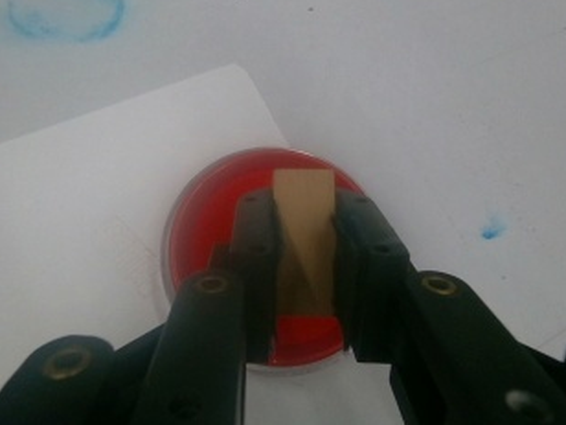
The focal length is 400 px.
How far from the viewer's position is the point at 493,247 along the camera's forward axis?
16.7cm

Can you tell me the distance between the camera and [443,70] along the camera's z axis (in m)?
0.20

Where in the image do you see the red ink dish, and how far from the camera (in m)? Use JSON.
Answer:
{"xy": [197, 216], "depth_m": 0.136}

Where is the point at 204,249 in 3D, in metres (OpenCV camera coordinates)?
(-0.027, 0.012, 0.135)

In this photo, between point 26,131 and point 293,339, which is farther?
point 26,131

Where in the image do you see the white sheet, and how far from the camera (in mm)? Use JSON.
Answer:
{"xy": [19, 267], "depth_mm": 132}

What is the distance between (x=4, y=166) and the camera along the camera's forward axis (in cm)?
14.3

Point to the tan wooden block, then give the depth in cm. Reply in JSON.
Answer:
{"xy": [304, 219], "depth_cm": 9.7}

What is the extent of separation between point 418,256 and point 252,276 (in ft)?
0.33

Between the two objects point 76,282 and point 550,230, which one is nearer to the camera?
point 76,282

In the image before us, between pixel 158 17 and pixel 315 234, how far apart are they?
0.14 metres

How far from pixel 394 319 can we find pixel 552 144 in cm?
16.3

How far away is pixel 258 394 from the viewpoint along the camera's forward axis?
132 mm

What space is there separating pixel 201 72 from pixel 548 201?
16.3 centimetres

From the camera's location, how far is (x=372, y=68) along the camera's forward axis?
0.19 m

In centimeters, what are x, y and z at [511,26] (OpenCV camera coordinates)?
(12.1, -9.8, 21.4)

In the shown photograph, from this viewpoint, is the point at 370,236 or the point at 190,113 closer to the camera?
the point at 370,236

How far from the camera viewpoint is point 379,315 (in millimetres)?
79

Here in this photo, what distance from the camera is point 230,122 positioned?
16.5cm

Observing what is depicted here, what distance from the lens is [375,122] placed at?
0.585 feet
